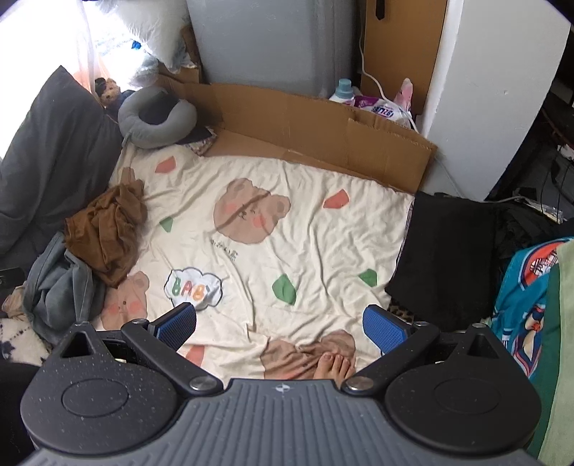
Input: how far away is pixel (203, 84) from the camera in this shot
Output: ~829 mm.
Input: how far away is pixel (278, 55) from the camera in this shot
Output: ~658 mm.
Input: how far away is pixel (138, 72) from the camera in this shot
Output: ~748 mm.
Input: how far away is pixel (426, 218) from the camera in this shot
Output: ~573 mm.
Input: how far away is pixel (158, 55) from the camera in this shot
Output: ~705 mm.
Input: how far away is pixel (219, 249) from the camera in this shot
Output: ~715 mm.
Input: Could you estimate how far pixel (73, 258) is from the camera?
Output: ~582 mm.
